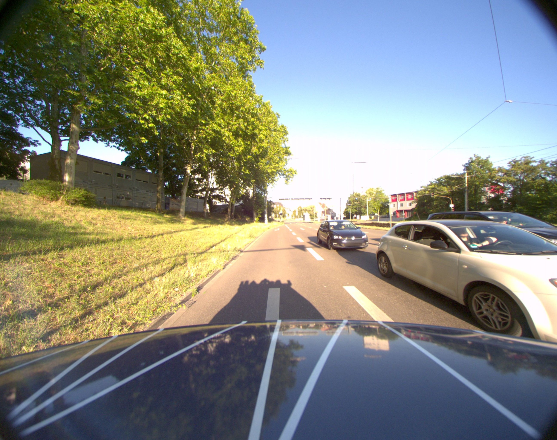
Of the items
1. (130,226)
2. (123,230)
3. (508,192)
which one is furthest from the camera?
(508,192)

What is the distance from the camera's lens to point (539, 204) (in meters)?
31.4

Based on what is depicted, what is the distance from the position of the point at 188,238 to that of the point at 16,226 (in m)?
6.37

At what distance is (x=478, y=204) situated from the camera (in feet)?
142

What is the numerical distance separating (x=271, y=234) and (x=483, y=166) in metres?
51.5

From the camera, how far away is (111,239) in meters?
7.98

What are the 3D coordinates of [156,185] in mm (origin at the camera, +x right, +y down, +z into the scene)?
(-19345, -5776, 30694)

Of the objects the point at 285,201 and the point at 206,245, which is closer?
the point at 206,245

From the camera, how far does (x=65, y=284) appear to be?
4.19 metres

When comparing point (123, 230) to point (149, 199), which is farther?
point (149, 199)

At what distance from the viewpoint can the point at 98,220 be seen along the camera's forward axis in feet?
33.4

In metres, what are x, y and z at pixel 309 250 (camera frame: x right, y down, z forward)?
(1.57, 1.48, 10.23)

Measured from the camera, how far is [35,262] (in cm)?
472

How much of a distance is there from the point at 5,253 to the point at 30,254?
1.22 ft

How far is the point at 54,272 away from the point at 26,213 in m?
6.01

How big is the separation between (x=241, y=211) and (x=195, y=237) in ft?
132

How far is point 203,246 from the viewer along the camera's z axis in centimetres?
1077

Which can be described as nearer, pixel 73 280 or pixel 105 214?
pixel 73 280

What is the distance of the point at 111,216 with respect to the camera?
464 inches

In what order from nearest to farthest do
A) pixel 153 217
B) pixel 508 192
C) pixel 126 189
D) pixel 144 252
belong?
pixel 144 252, pixel 153 217, pixel 126 189, pixel 508 192

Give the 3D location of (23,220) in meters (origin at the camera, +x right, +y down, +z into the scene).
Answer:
(-9.33, -0.07, 7.13)

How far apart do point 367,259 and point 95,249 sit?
31.8ft

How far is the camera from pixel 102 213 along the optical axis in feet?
38.3
